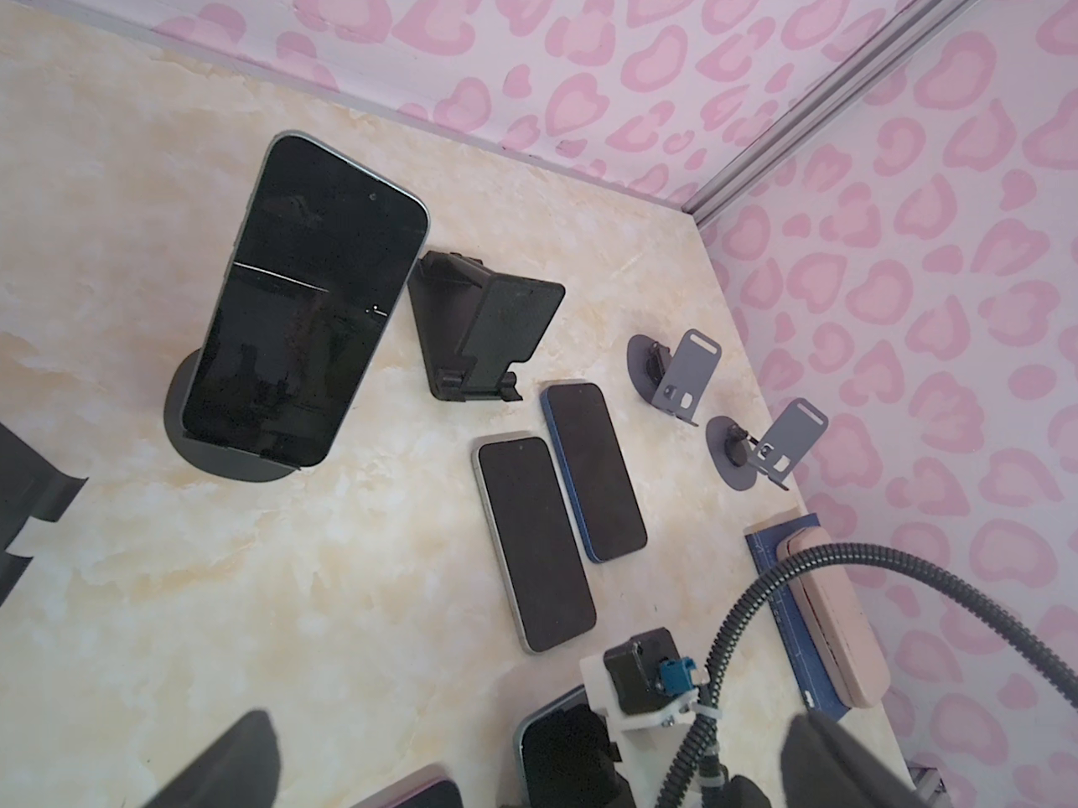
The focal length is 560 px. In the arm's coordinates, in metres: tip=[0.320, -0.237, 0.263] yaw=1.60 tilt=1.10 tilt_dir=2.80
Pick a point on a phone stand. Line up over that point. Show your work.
Phone stand: at (481, 312)
Where the gripper would land: (218, 761)
Error right in the picture ≈ 0.086 m
Error up in the picture ≈ 0.247 m
Picture right, in the arm's axes = (cos(yaw), sin(yaw)) = (cos(1.60), sin(1.60)) = (-0.029, 1.000)
Picture up, in the arm's axes = (-sin(yaw), cos(yaw)) = (-1.000, -0.029)
Move = error right × picture right + error up × picture up = 0.086 × (-0.029, 1.000) + 0.247 × (-1.000, -0.029) = (-0.249, 0.079) m
Target = tip + move = (0.320, -0.237) + (-0.249, 0.079) = (0.071, -0.158) m
Distance to move = √((-0.249)² + 0.079²) = 0.261 m
Lined up before moving (within 0.02 m)? 0.261 ≥ 0.02, so no
